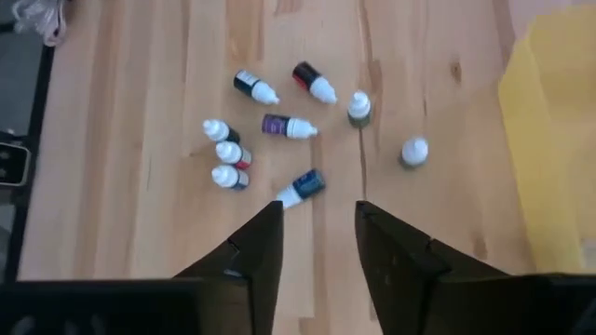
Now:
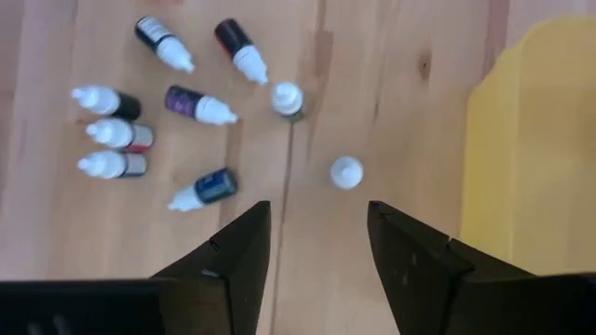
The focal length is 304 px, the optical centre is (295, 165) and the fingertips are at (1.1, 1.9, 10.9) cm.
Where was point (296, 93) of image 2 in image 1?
[366, 99]
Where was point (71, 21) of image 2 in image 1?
[181, 83]
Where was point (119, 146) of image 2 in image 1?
[234, 161]
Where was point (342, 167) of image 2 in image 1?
[413, 144]
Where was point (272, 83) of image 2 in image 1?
[340, 101]
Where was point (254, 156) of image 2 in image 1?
[334, 158]
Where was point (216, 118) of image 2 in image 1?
[303, 132]
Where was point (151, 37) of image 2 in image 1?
[247, 83]
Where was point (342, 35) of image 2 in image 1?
[386, 60]
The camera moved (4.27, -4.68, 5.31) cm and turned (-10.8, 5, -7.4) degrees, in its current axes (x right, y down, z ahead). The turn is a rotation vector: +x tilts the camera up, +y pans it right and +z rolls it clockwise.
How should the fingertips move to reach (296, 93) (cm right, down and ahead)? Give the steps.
Same point in image 1: (366, 99)
Lens distortion: small
Corrected for the turn = (366, 99) rotated by (10.8, -5, 7.4) degrees = (354, 46)
Shift in x = 354 - 296 = 58 px
Pixels from centre = 354 - 295 = 59 px
Depth = (focal length · move right - pixels from centre · move ahead) / shift = (304 · 4.27 - 59 · 5.31) / 58 = (1298.08 - 313.29) / 58 = 984.79 / 58 = 17.0 cm
Right of the camera = (x - centre x) · depth / focal length = (296 - 295) · 17.0 / 304 = 0.1 cm
Down from the camera = (y - centre y) · depth / focal length = (93 - 165) · 17.0 / 304 = -4.0 cm
From the fingertips = (right, down, depth) - fingertips = (0.1, -4.0, 17.0) - (1.1, 1.9, 10.9) = (-1.0, -5.9, 6.1) cm
Would the fingertips close on that exact spot? no
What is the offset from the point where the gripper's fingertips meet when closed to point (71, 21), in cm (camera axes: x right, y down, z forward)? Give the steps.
Same point in image 1: (181, 83)
Lens distortion: small
Corrected for the turn = (181, 83) rotated by (10.8, -5, 7.4) degrees = (156, -5)
Shift in x = 156 - 71 = 85 px
Pixels from centre = 156 - 295 = -139 px
Depth = (focal length · move right - pixels from centre · move ahead) / shift = (304 · 4.27 - (-139) · 5.31) / 85 = (1298.08 - (-738.09)) / 85 = 2036.17 / 85 = 24.0 cm
Right of the camera ≈ -18.0 cm
Down from the camera ≈ -11.5 cm
From the fingertips = (right, down, depth) - fingertips = (-18.0, -11.5, 24.0) - (1.1, 1.9, 10.9) = (-19.1, -13.4, 13.1) cm
Would the fingertips close on that exact spot? no
